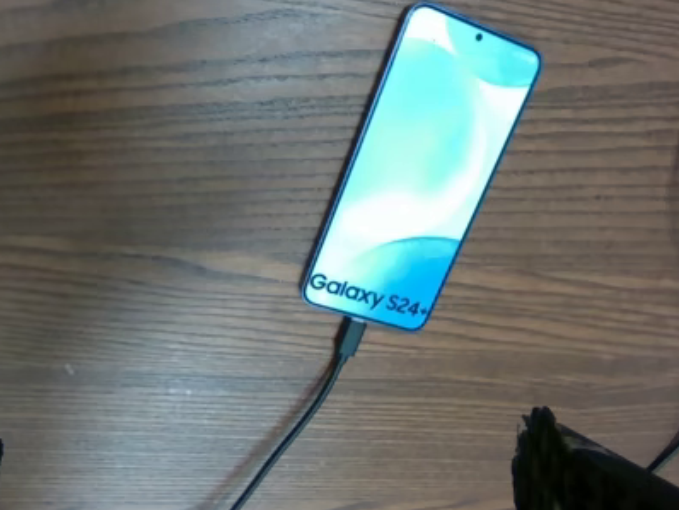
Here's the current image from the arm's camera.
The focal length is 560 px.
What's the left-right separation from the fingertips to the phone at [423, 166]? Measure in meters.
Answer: 0.083 meters right
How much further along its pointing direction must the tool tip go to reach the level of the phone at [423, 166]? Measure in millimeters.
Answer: Roughly 206 millimeters
